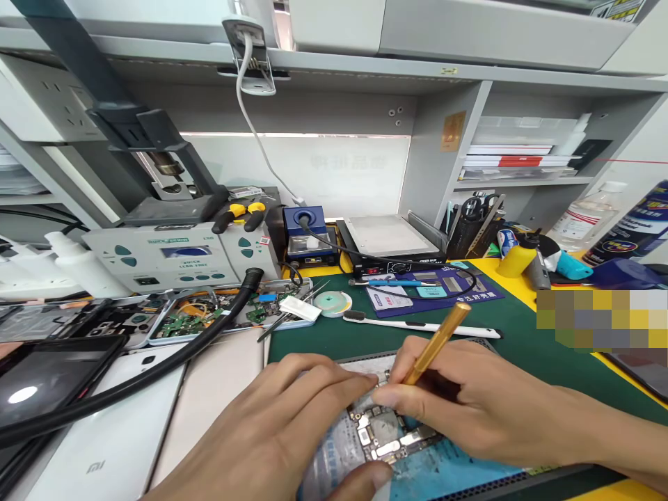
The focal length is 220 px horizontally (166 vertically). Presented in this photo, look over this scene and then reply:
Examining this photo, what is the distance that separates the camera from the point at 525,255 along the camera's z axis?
1.047 feet

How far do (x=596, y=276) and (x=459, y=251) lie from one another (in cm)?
20.6

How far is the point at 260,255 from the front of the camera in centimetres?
31.4

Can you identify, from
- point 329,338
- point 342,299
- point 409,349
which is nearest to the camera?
point 409,349

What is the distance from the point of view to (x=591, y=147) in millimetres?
360

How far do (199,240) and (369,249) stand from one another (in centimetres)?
23.0

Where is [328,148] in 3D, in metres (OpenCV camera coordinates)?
(-0.010, -0.273, 0.452)

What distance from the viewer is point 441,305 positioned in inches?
11.64

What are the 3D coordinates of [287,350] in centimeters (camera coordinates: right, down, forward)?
(-5.0, 14.9, 25.8)

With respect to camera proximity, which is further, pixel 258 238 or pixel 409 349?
pixel 258 238

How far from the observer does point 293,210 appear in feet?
1.33

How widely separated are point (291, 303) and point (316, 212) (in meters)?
0.21

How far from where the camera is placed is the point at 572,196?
1.430 ft

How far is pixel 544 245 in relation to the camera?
1.198 feet

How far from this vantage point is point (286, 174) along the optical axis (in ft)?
1.56

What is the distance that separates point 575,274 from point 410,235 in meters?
0.27

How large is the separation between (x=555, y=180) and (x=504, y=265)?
243mm

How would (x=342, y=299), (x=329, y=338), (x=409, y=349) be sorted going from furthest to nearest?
(x=342, y=299)
(x=329, y=338)
(x=409, y=349)

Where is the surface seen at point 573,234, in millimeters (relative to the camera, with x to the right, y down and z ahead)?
(475, -42, 391)

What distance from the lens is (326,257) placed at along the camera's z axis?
0.39m

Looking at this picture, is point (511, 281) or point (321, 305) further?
point (511, 281)

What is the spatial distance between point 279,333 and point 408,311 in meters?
0.17
